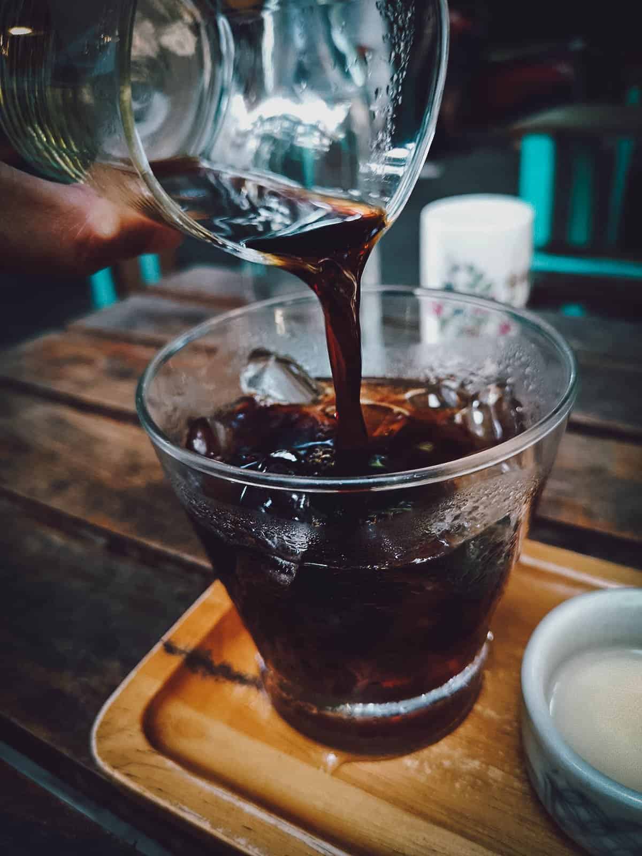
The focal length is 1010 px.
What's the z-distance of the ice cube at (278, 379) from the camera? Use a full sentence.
The estimated depth of the ice cube at (278, 379) from the camera is 25.5 centimetres.
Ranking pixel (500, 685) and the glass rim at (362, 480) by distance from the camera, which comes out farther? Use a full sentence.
Measured from the camera, the farther of pixel (500, 685) and the glass rim at (362, 480) is pixel (500, 685).
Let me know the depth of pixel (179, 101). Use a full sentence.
The estimated depth of pixel (179, 101) from the camera is 26.3 centimetres.
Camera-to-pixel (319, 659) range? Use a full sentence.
The picture puts pixel (319, 659) at a depth of 22.0 centimetres.
